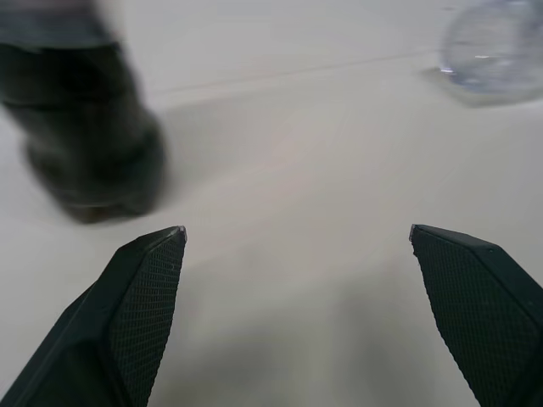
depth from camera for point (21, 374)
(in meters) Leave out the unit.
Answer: 0.054
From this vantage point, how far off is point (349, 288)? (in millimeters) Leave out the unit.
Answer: 128
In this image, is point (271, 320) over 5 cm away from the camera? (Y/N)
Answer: Y
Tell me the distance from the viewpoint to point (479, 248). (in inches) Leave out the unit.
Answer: 2.9
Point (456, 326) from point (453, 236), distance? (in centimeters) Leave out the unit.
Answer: 2.1
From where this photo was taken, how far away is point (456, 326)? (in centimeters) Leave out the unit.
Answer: 7.9
